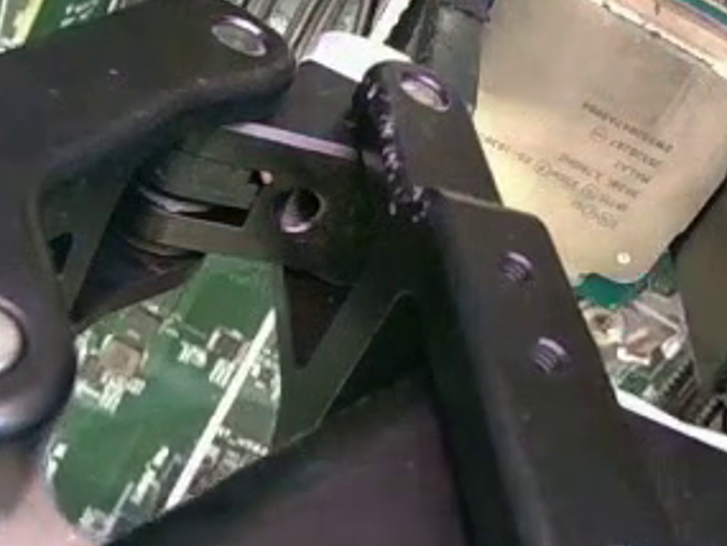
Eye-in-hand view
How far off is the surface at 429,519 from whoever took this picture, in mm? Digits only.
72
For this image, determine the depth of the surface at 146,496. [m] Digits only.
0.223
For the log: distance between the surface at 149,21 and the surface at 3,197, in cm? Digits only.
3.3
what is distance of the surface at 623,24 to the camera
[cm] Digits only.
13.4
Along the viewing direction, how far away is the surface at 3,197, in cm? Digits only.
7.6
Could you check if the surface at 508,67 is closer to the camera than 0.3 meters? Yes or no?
Yes
